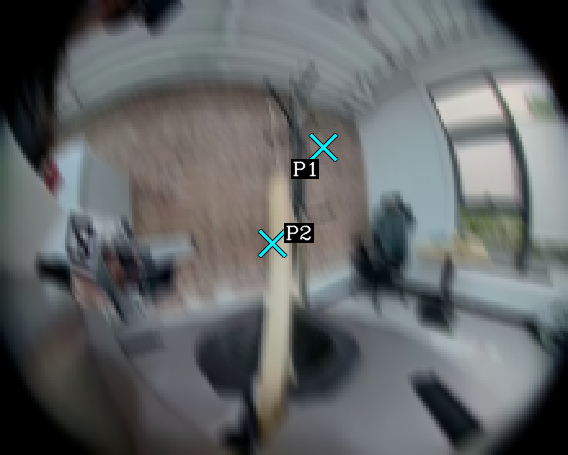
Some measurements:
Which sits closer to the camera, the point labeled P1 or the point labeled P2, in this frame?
point labeled P2
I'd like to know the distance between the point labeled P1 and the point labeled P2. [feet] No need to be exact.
5
